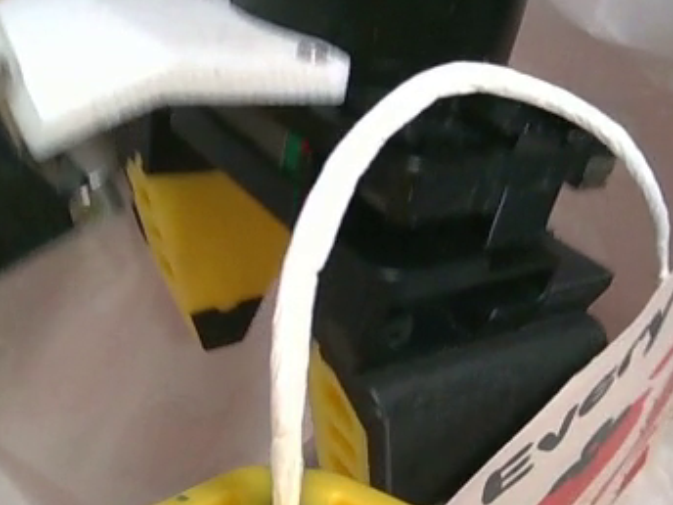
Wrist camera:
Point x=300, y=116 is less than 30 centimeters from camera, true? Yes.
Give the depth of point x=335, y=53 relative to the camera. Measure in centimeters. 13.0 centimeters.
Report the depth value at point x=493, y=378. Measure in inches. I'd say 5.3 inches.
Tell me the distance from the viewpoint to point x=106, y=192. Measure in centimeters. I'd say 11.8 centimeters.
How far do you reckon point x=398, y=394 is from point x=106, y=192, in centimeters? Approximately 5.6 centimeters.
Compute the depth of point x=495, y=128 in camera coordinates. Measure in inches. Somewhere near 5.1 inches.
